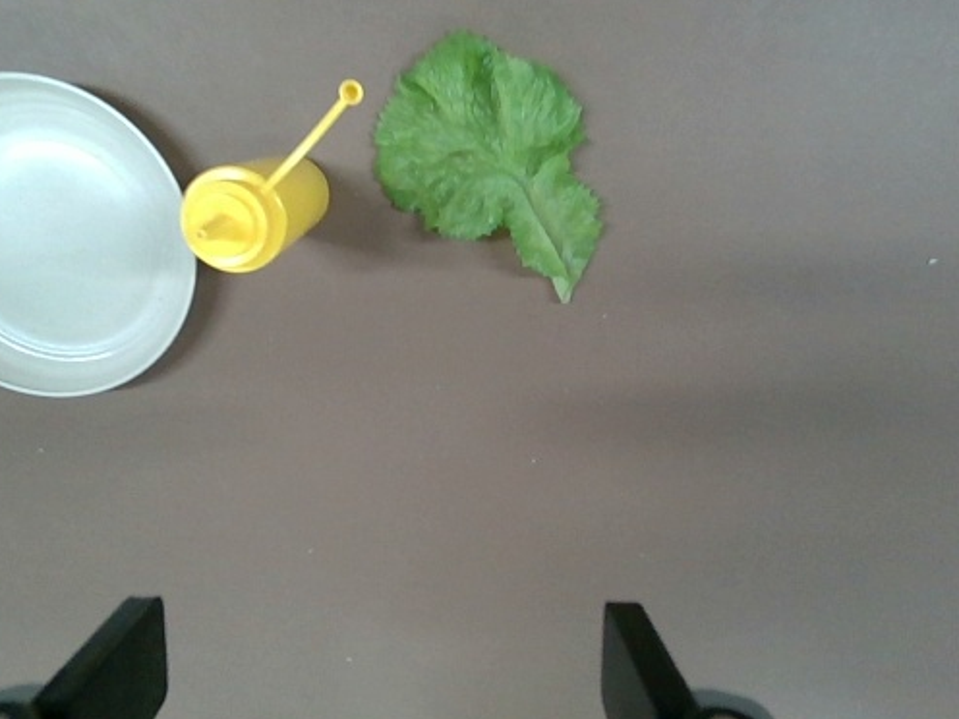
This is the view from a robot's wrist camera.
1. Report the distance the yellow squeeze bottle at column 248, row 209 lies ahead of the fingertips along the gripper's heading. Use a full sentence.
The approach-axis offset between the TCP and the yellow squeeze bottle at column 248, row 209 is 6.6 in.
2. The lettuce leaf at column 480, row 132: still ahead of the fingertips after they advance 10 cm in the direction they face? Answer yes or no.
Yes.
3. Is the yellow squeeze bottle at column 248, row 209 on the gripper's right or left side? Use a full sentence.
Horizontally, the yellow squeeze bottle at column 248, row 209 is offset from the gripper to the left.
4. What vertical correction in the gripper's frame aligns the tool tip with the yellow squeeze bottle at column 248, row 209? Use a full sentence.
For the arm to point straight at the yellow squeeze bottle at column 248, row 209, its up/down shift in the gripper's frame is 3.9 in up.
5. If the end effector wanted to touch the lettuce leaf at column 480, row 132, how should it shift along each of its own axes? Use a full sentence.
Measured from the fingertips in the gripper's own frame, the lettuce leaf at column 480, row 132 lies 1.5 in right, 6.0 in up and 11.5 in forward.
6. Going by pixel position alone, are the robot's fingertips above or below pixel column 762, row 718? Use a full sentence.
In the picture, the robot's fingertips are above pixel column 762, row 718.
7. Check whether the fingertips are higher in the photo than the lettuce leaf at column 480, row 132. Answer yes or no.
No.
